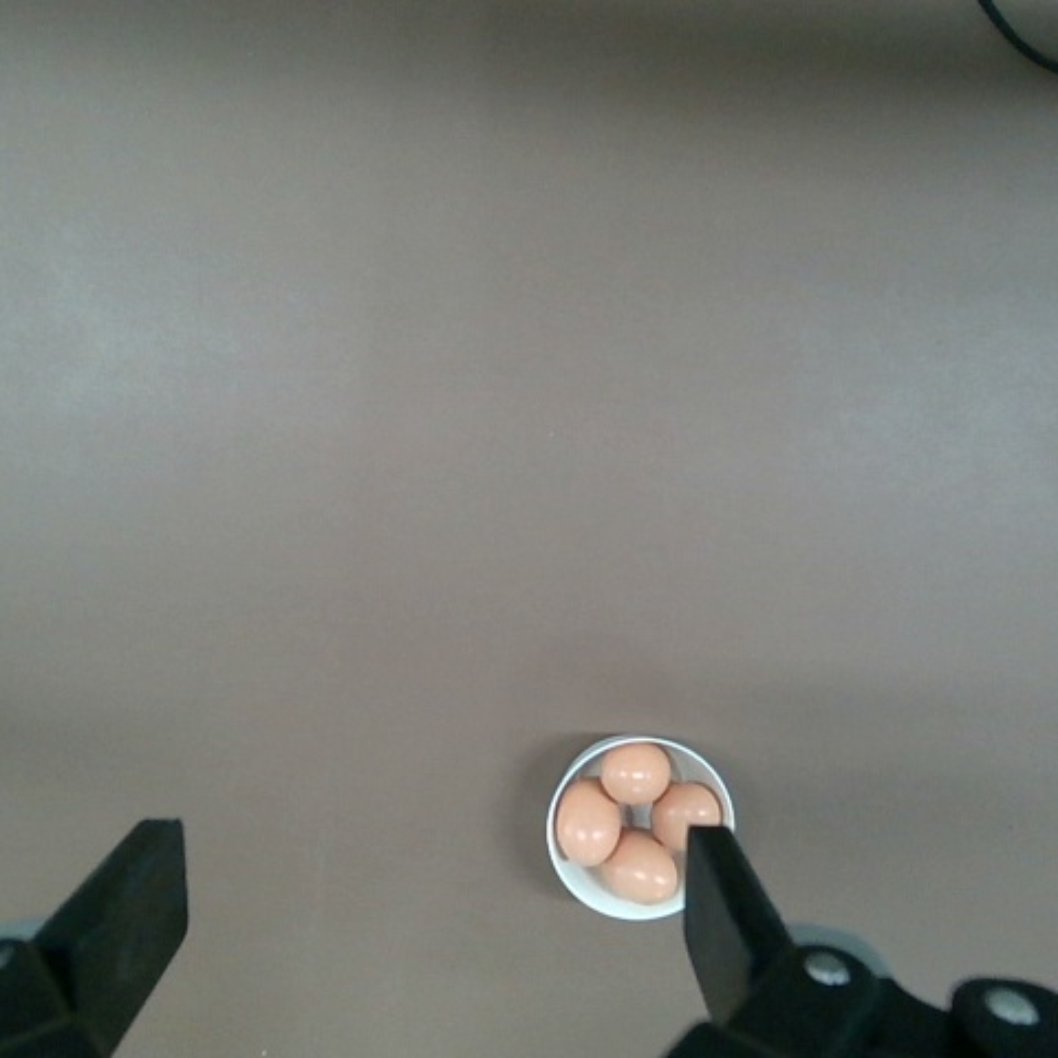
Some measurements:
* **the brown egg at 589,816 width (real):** 4.0 centimeters
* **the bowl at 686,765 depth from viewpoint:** 55.7 centimeters
